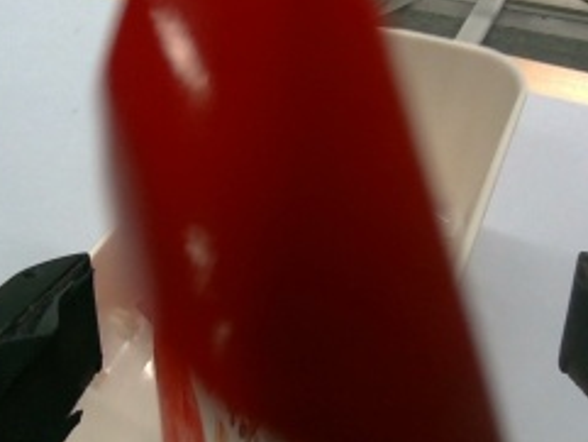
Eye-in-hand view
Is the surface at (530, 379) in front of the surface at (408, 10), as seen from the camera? Yes.
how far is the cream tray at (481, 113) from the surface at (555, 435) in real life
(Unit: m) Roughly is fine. 0.14m.
